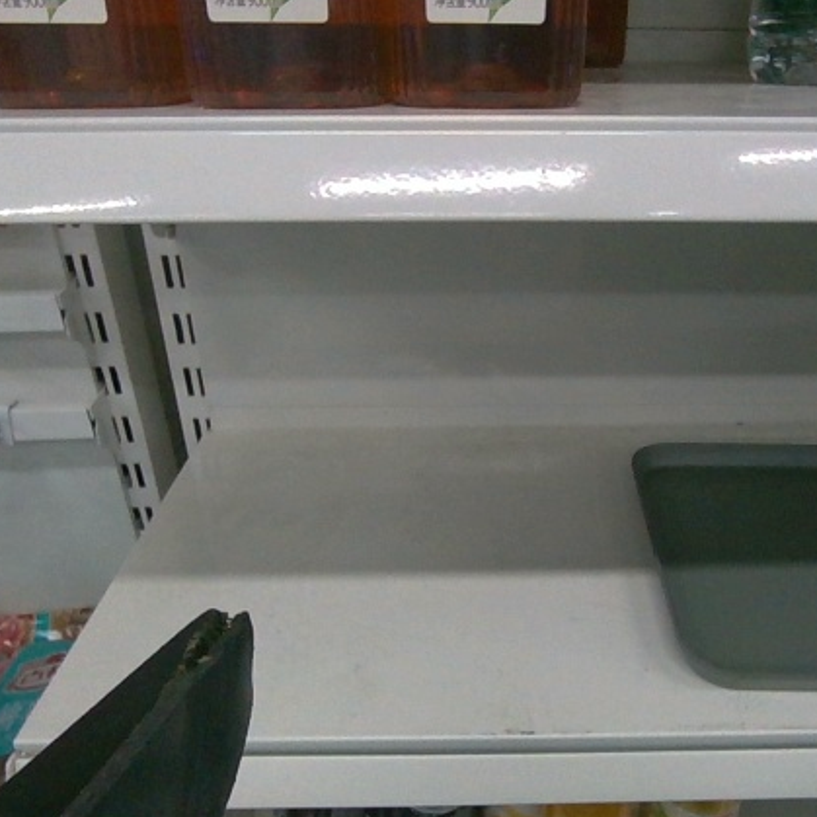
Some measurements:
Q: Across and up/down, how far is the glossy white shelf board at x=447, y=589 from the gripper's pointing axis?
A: You'd move 3.4 centimetres to the left and 25.1 centimetres down.
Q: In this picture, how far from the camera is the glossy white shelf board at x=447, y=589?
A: I'd say 48.7 centimetres.
